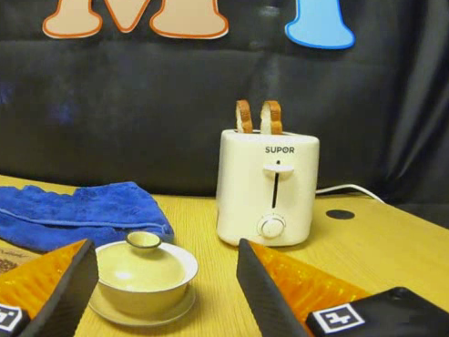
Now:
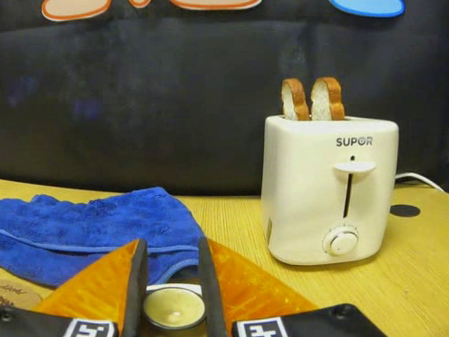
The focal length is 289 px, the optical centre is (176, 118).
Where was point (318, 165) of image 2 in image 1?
[254, 167]
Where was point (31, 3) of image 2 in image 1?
[32, 18]
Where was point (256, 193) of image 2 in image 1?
[213, 193]
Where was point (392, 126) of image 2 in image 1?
[315, 140]
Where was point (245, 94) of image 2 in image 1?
[208, 110]
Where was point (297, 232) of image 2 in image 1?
[238, 220]
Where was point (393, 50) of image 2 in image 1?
[340, 78]
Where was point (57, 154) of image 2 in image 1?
[43, 152]
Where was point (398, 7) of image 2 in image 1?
[348, 40]
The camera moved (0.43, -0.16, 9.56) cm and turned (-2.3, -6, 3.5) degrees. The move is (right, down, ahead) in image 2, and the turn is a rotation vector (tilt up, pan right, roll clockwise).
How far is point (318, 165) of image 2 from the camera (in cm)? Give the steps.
Same point in image 1: (254, 167)
Lens distortion: too large to triangulate
Depth by eye ≈ 22.9 cm
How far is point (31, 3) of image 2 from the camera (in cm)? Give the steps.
Same point in image 1: (32, 18)
Lens distortion: too large to triangulate
Depth by eye ≈ 45.2 cm
